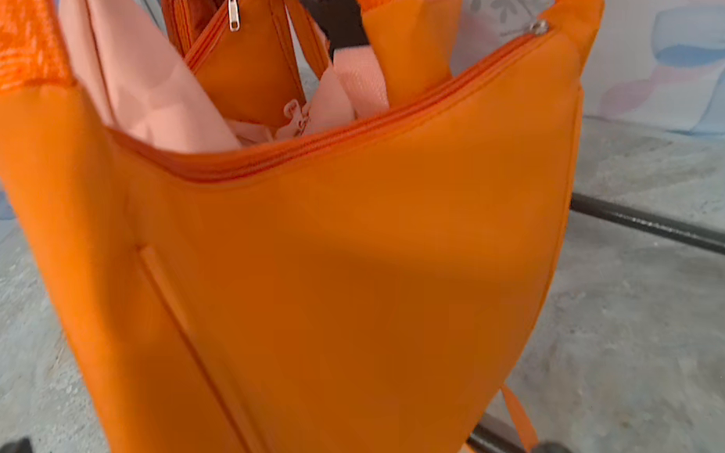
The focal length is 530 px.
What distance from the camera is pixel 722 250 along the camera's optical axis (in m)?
0.396

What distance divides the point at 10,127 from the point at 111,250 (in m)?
0.028

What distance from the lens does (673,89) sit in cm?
46.4

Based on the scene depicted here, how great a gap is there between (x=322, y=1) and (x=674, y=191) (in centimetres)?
30.9

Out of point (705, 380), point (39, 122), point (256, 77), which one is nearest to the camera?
point (39, 122)

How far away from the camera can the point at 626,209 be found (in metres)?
0.424

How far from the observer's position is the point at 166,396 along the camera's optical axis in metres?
0.111

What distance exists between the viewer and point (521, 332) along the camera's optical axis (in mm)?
223

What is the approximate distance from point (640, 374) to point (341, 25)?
276 millimetres

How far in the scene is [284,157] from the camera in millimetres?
156

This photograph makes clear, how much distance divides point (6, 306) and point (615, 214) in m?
0.576

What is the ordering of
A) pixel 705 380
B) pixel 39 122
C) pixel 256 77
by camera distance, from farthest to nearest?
pixel 256 77, pixel 705 380, pixel 39 122

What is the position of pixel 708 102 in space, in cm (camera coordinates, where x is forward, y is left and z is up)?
(46.0, -27.4, 9.6)

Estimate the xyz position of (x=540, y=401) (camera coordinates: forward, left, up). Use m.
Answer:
(0.365, -0.109, -0.102)

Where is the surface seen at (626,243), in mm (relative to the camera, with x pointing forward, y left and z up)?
(418, -189, -9)

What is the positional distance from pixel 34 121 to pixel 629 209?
1.384ft

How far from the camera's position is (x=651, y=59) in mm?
456

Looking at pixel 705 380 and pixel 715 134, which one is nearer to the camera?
pixel 705 380

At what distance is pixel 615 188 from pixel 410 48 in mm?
285

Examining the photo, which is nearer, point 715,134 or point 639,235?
point 639,235

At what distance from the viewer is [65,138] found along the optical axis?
89 millimetres

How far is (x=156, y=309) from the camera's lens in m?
0.108

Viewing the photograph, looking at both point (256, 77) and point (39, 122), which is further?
point (256, 77)
